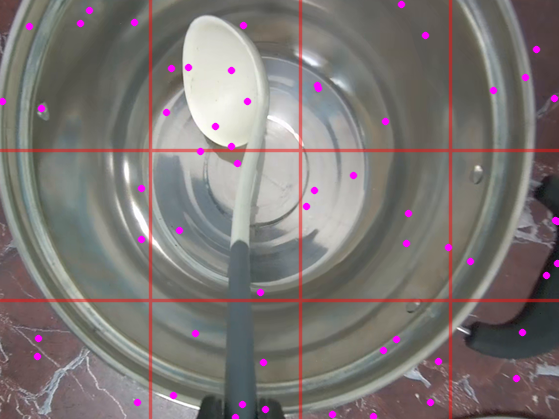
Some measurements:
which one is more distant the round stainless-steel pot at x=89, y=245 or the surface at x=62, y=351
Checking the round stainless-steel pot at x=89, y=245 against the surface at x=62, y=351, the farther from the camera turns out to be the surface at x=62, y=351.
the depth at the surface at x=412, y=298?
The surface at x=412, y=298 sits 180 millimetres from the camera.
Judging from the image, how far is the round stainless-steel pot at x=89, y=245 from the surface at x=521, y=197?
The surface at x=521, y=197 lies at a distance from the round stainless-steel pot at x=89, y=245 of about 227 millimetres.
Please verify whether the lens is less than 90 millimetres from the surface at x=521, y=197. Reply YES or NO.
NO
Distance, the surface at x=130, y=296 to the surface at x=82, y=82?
A string stretched from the surface at x=130, y=296 to the surface at x=82, y=82 would measure 128 millimetres.
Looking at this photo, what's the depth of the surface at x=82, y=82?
Along the camera's viewing axis, the surface at x=82, y=82 is 198 millimetres out.
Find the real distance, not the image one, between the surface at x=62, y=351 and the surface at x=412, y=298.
The distance of the surface at x=62, y=351 from the surface at x=412, y=298 is about 278 millimetres.
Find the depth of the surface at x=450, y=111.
From where the picture was taken, the surface at x=450, y=111 is about 203 millimetres away.
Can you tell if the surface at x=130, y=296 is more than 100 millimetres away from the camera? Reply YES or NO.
YES
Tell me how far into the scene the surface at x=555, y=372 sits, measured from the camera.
The camera is separated from the surface at x=555, y=372 by 289 millimetres.
